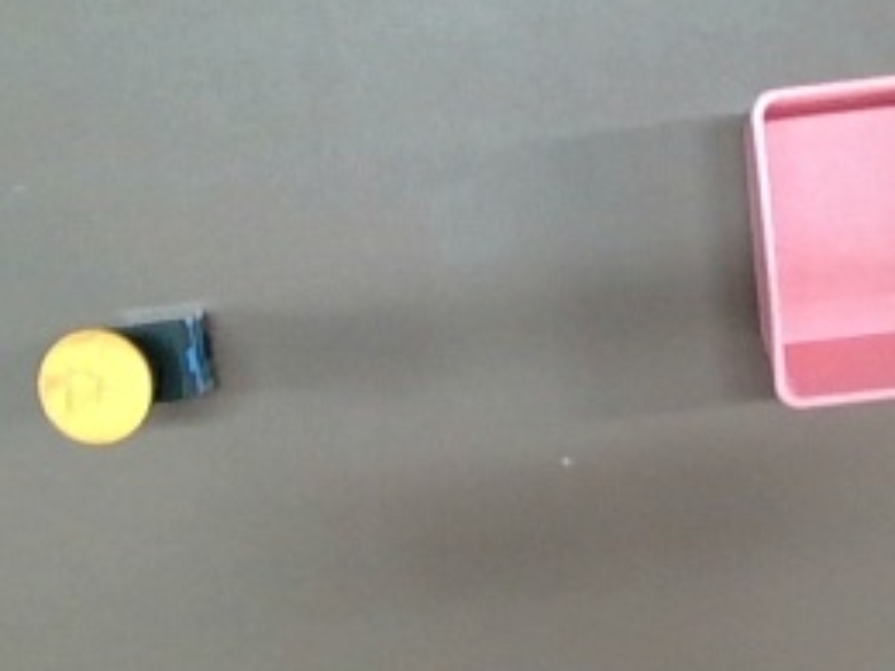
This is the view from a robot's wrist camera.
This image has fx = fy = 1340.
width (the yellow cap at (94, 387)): 3.9 centimetres.
